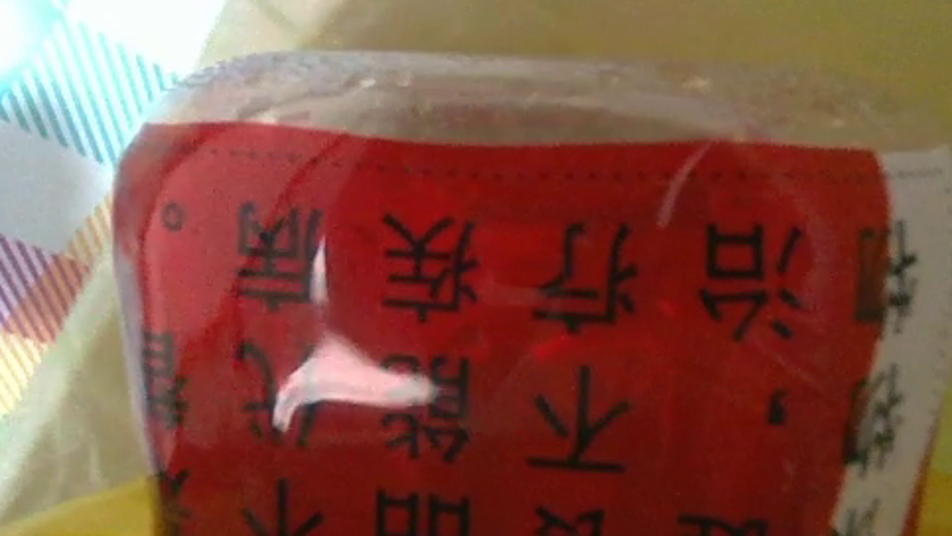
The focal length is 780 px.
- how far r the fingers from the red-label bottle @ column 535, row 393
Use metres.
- 0.044 metres
